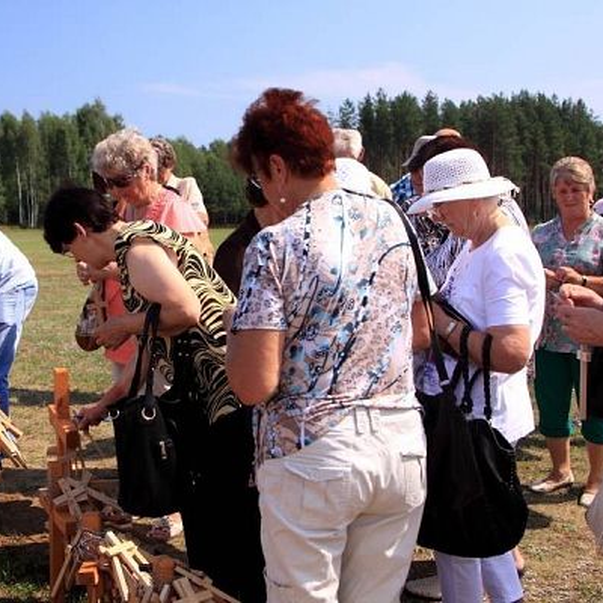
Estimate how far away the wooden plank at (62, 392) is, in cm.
394.7
